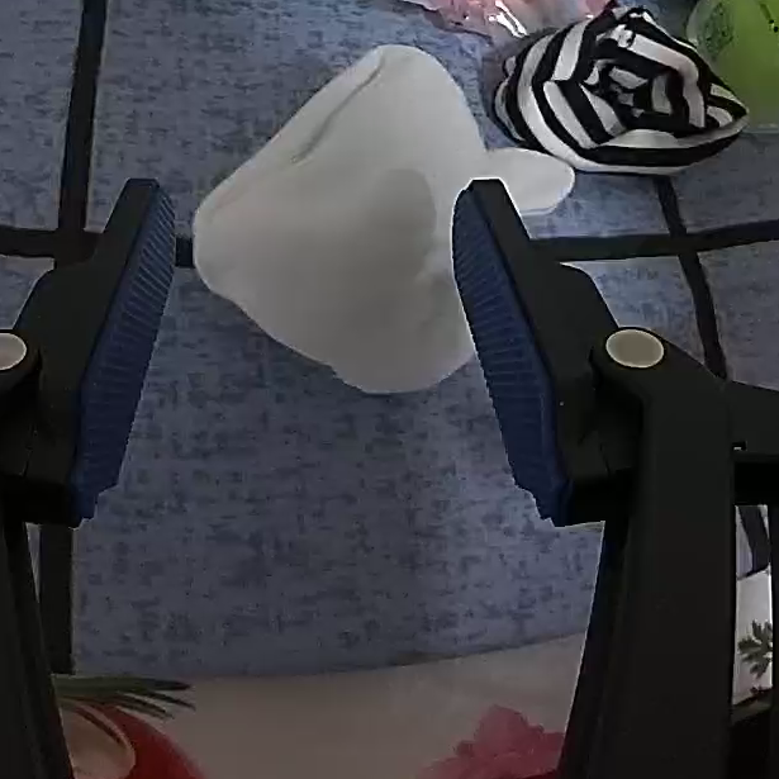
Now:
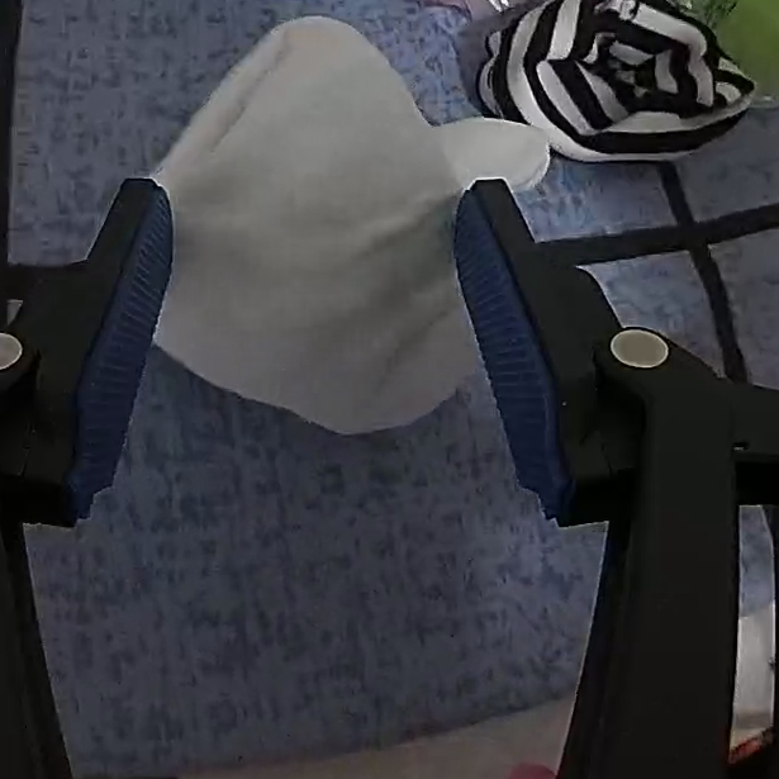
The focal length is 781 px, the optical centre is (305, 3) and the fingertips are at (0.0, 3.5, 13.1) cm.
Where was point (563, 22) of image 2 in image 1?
[566, 48]
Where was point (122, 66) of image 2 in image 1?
[189, 74]
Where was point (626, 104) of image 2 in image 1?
[624, 122]
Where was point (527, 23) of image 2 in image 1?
[537, 49]
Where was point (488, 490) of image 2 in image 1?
[481, 449]
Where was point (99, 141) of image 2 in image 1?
[167, 134]
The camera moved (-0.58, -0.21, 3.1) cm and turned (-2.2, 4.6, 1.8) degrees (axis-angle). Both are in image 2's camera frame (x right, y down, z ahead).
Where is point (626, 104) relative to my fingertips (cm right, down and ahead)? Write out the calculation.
Same point in image 1: (624, 122)
Lens distortion: large, but it mostly cancels out here
Corrected for the turn = (624, 122) rotated by (2.2, -4.6, -1.8) degrees = (555, 80)
Parallax in x = 555 − 626 = -71 px
Pixels from centre = 555 − 305 = 250 px
Depth = (focal length × move right − pixels from centre × move ahead) / parallax = (781 × (-0.58) − 250 × 3.1) / (-71) = (-452.98 − 775) / (-71) = -1227.98 / (-71) = 17.3 cm
Right of the camera ≈ 7.6 cm
Down from the camera ≈ 2.4 cm
From the fingertips = (right, down, depth) − fingertips = (7.6, 2.4, 17.3) − (0.0, 3.5, 13.1) = (7.6, -1.1, 4.2) cm
Between the fingers? no
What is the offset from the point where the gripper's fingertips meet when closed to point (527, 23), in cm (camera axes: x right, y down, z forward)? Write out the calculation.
Same point in image 1: (537, 49)
Lens distortion: small
Corrected for the turn = (537, 49) rotated by (2.2, -4.6, -1.8) degrees = (471, 12)
Parallax in x = 471 − 527 = -56 px
Pixels from centre = 471 − 305 = 166 px
Depth = (focal length × move right − pixels from centre × move ahead) / parallax = (781 × (-0.58) − 166 × 3.1) / (-56) = (-452.98 − 514.6) / (-56) = -967.58 / (-56) = 17.3 cm
Right of the camera ≈ 5.1 cm
Down from the camera ≈ 0.4 cm
From the fingertips = (right, down, depth) − fingertips = (5.1, 0.4, 17.3) − (0.0, 3.5, 13.1) = (5.1, -3.1, 4.2) cm
Between the fingers? no
